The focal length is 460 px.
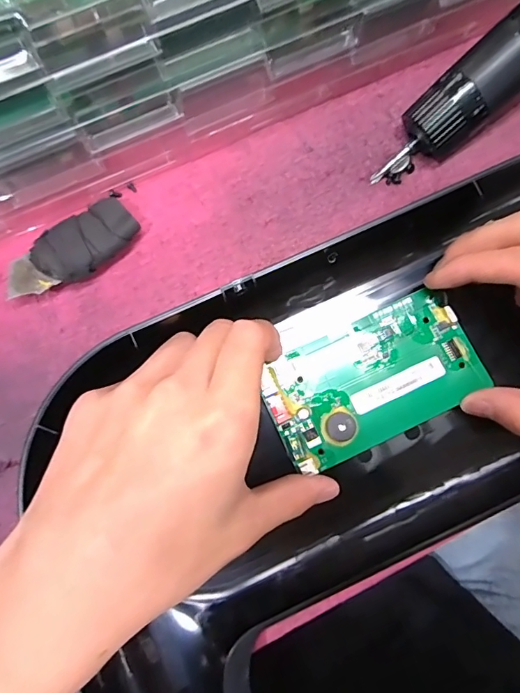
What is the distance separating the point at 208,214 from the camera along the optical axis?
25.5cm

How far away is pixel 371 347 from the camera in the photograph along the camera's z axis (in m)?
0.235

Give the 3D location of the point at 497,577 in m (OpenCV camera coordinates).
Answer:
(0.196, 0.190, 0.388)

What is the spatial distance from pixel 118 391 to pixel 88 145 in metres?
0.131

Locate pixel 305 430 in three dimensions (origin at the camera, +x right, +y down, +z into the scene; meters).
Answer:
(0.022, 0.041, 0.226)

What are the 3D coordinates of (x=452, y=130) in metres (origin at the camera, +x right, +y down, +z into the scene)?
(0.100, -0.113, 0.238)

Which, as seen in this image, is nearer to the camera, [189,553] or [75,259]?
[189,553]

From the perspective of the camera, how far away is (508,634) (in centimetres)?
37.0

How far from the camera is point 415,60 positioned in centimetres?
27.3

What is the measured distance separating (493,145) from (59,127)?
0.234 m

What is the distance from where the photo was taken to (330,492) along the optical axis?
0.218 meters

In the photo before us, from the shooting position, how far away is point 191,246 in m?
0.252

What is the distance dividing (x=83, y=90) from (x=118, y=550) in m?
0.194

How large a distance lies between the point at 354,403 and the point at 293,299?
6.3cm

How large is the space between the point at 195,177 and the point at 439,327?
0.515 feet

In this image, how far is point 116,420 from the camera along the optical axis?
6.91 inches

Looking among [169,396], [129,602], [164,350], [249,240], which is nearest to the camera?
[129,602]

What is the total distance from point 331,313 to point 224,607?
0.153m

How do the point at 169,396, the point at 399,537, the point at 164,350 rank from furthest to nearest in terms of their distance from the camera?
the point at 399,537
the point at 164,350
the point at 169,396

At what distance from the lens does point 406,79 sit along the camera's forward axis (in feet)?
0.886

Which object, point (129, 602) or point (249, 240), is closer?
point (129, 602)

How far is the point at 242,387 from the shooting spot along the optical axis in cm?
17.8

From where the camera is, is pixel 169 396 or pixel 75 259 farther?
pixel 75 259
